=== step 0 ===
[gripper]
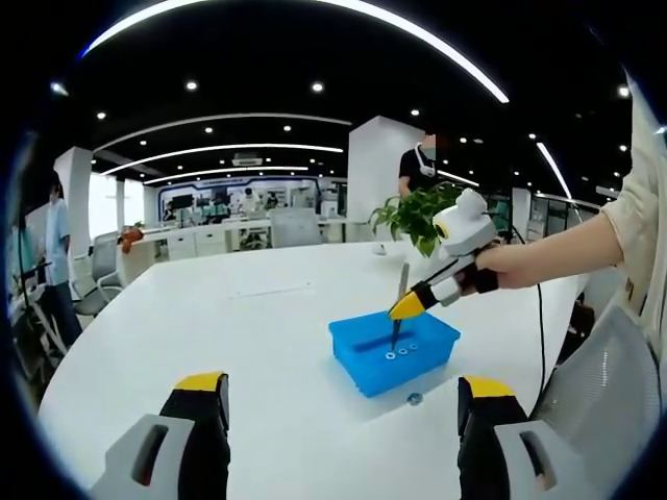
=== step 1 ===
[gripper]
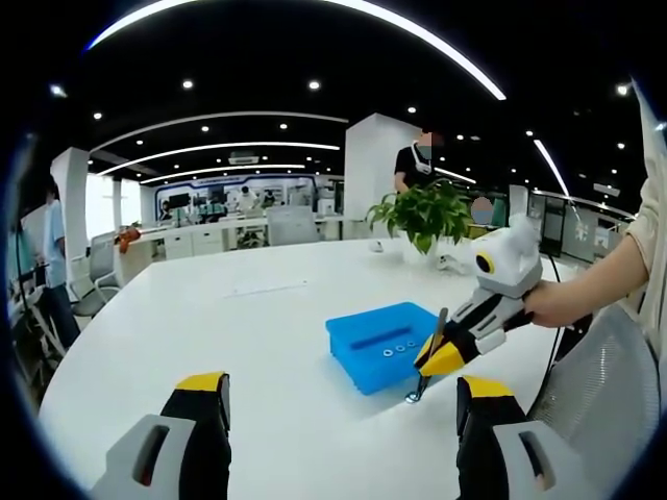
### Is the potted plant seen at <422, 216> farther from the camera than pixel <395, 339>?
yes

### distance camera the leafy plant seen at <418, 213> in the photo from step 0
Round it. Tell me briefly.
It's 0.70 meters away.

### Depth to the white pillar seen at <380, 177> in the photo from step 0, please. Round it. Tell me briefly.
Looks like 2.90 meters.

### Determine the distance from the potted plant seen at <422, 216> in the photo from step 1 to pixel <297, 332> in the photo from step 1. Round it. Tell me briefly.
~0.53 meters

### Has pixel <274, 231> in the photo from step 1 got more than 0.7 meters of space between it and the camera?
yes

